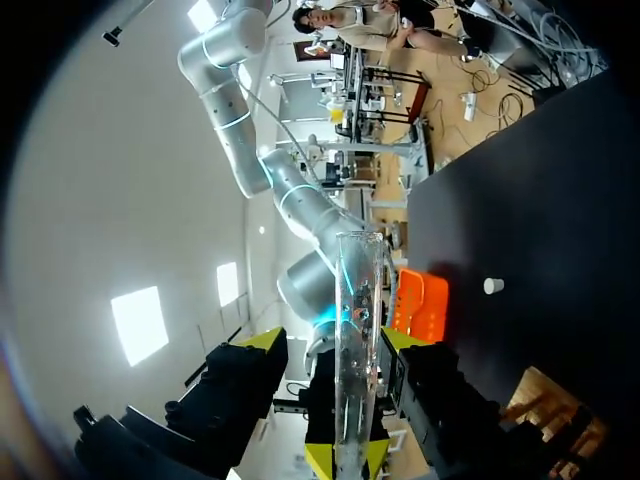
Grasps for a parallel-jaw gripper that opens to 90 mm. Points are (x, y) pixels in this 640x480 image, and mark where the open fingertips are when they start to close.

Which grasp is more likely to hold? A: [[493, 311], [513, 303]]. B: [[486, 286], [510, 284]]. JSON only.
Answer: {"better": "B", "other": "misses"}

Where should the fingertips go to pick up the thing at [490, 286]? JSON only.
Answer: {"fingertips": [[496, 270], [498, 299]]}

